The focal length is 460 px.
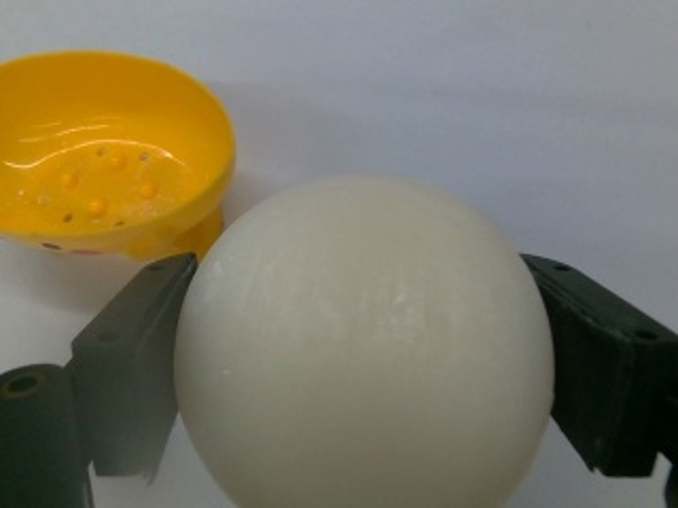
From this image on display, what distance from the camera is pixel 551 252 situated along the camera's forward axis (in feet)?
0.592

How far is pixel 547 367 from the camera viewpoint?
0.080m

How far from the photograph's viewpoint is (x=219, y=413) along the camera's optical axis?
72 mm

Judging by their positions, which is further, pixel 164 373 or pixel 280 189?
pixel 280 189

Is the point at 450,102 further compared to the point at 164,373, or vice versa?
the point at 450,102

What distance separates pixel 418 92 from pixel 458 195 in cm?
5.6

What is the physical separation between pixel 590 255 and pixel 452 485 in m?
0.139

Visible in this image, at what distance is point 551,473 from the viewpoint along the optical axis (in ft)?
0.501

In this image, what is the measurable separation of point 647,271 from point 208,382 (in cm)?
16.8

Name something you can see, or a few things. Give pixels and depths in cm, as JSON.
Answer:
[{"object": "yellow bowl", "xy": [77, 149], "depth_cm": 18.5}, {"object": "white ball", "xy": [363, 350], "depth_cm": 6.8}]

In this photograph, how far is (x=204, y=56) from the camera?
23.6cm

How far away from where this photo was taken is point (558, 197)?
18.9cm

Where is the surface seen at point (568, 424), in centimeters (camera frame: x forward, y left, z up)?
(8.1, -4.0, -2.9)

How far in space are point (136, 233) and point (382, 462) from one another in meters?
0.107

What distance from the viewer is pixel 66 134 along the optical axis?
184 millimetres

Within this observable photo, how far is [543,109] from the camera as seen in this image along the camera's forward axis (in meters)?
0.205

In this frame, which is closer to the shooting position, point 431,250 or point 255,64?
point 431,250

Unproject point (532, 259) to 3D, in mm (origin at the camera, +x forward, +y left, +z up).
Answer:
(94, -39, -1)
